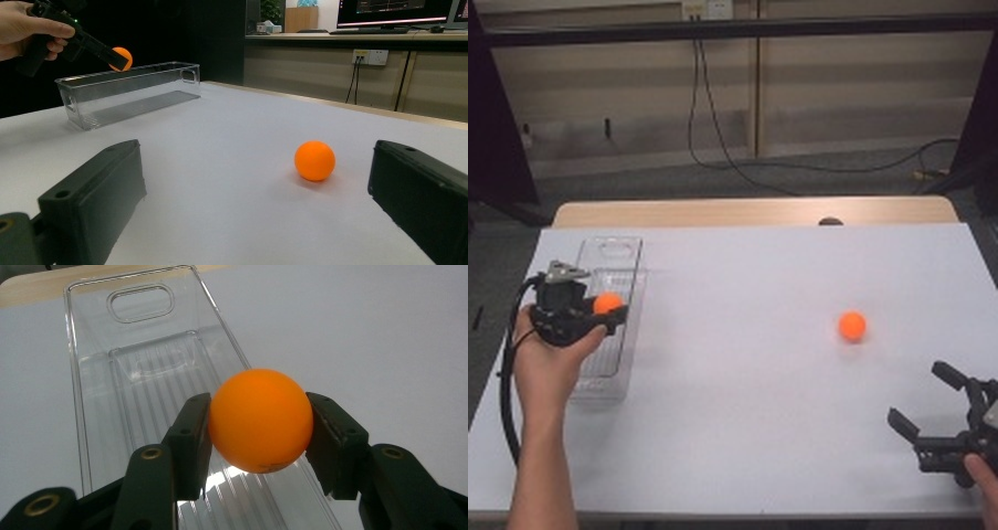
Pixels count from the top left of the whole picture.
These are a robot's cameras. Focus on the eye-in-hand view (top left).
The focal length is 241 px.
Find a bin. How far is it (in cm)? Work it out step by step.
Location: (129, 92)
Endpoints: (64, 105), (199, 85)
Size in the image = √((199 - 64)² + (105 - 85)²) = 136 px
Physical size ≈ 25.3 cm
Distance = focal length × physical size / size in the image = 241 × 25.3 / 136 = 44.8 cm
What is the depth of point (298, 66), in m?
1.653
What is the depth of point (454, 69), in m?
1.154
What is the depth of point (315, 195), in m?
0.224
